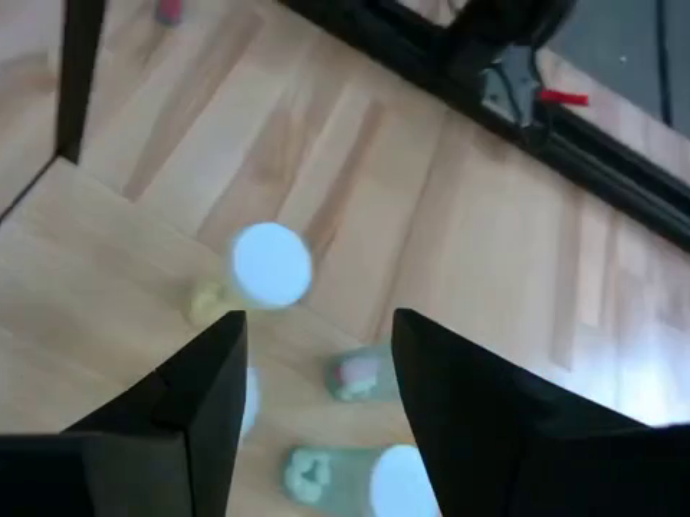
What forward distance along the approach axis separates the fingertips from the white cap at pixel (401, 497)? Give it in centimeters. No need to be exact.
6
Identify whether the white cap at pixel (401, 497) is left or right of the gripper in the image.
right
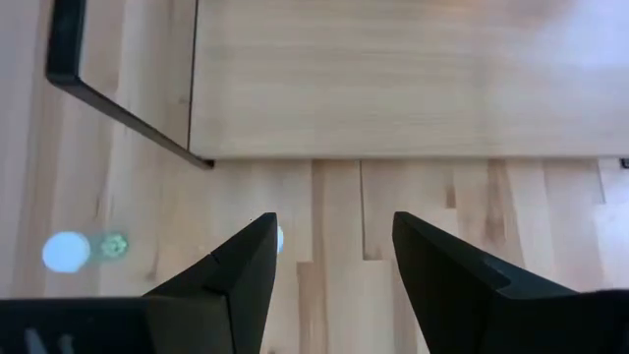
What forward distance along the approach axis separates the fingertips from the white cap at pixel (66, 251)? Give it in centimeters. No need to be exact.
8
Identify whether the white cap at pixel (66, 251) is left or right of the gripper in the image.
left
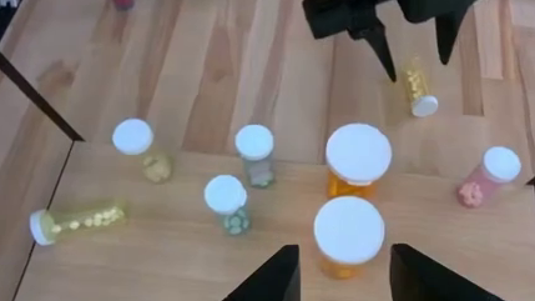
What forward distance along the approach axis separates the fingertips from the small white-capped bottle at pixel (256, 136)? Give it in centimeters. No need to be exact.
19
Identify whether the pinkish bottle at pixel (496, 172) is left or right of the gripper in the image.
right
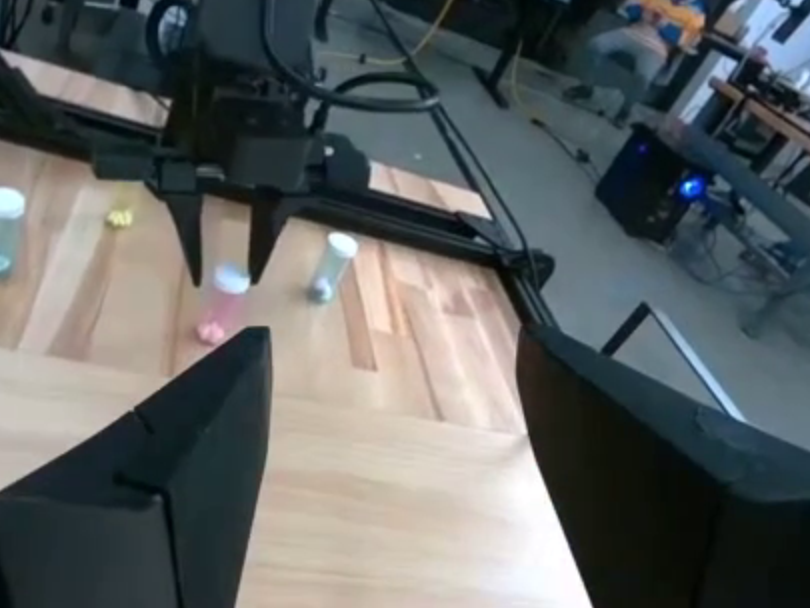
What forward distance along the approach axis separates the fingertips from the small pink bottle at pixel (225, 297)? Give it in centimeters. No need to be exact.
34
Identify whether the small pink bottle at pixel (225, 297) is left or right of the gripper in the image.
left
